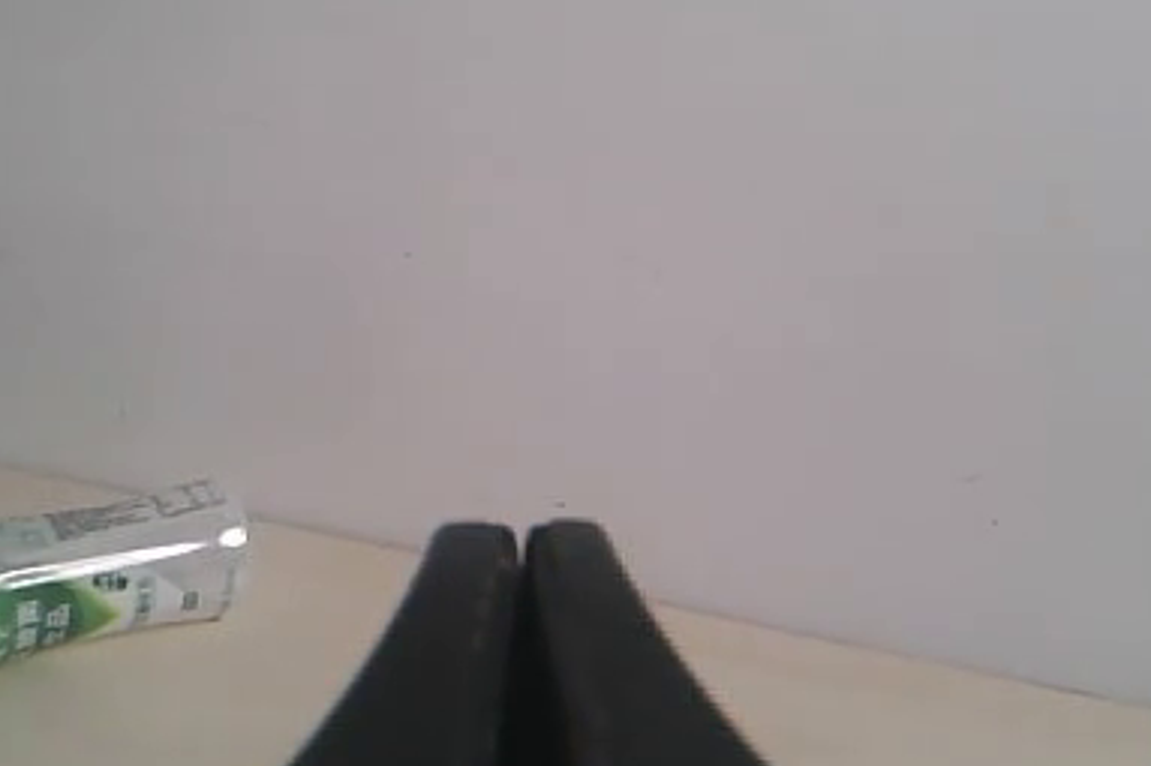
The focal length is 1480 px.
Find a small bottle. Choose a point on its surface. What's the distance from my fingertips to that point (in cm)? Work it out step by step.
Where the fingertips would meet: pixel (505, 610), depth: about 12.0 cm
Small bottle: pixel (7, 590), depth: about 63.0 cm
Forward = object depth - fingertip depth = 63.0 - 12.0 = 51.0 cm
Right of the fingertips: about -21.3 cm
Down from the fingertips: about 12.6 cm
Straight-line distance = sqrt(forward^2 + right^2 + down^2) = sqrt(51.0^2 + (-21.3)^2 + 12.6^2) = 56.7 cm
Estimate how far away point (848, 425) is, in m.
0.710
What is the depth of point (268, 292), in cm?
76.5
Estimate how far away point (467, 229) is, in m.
0.730
